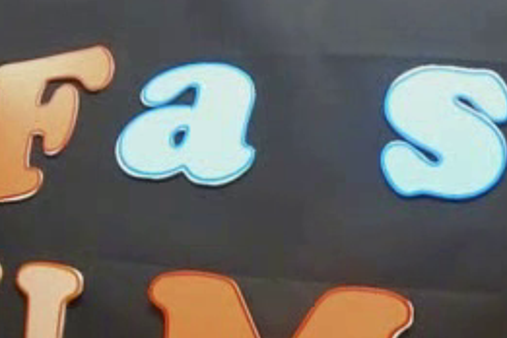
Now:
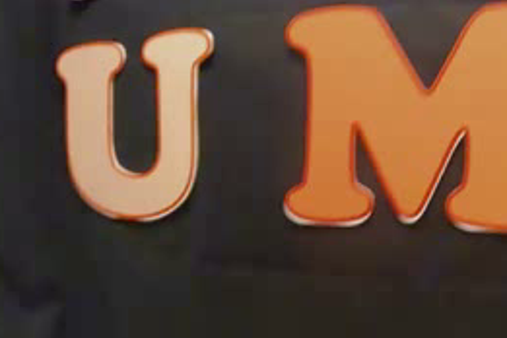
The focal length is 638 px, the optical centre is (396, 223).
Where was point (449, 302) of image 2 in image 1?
out of view
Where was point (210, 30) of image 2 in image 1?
[81, 270]
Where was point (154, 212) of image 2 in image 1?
out of view
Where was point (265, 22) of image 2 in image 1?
[132, 272]
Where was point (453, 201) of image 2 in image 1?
out of view
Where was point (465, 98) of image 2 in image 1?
out of view
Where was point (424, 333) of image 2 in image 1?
out of view
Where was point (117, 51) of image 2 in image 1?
out of view
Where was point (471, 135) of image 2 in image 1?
out of view
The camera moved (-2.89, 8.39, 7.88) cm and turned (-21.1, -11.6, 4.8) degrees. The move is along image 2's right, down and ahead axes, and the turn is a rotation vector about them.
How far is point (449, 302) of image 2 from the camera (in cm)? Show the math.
Same point in image 1: out of view, so can't triangulate
Depth by eye: about 79.4 cm
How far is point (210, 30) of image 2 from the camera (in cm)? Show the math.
Same point in image 1: (81, 270)
Lens distortion: too large to triangulate
Depth by eye: about 86.8 cm
